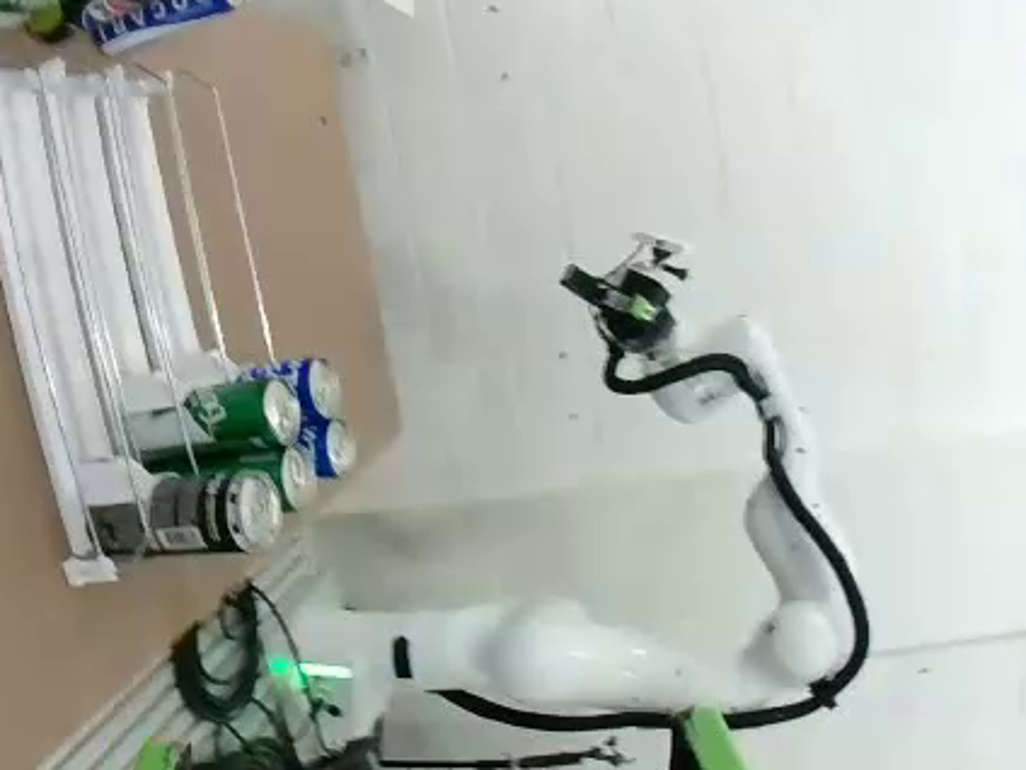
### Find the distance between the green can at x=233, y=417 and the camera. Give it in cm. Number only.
61.4

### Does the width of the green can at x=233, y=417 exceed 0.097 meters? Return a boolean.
False

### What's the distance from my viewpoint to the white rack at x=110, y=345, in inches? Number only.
25.3

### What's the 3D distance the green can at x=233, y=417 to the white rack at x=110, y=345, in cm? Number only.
12.9

